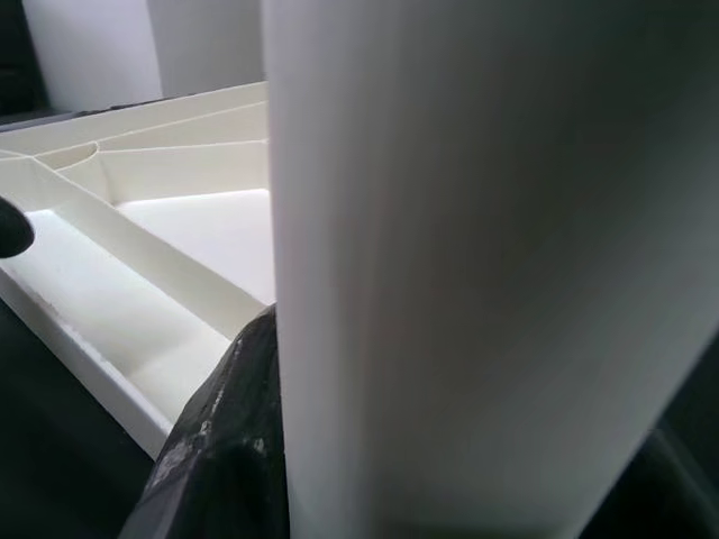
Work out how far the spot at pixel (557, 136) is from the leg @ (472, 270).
15 mm

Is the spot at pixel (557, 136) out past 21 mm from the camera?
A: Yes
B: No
A

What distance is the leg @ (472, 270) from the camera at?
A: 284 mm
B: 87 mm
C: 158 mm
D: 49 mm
D

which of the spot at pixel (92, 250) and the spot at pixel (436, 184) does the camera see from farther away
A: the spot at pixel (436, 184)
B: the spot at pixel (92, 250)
B

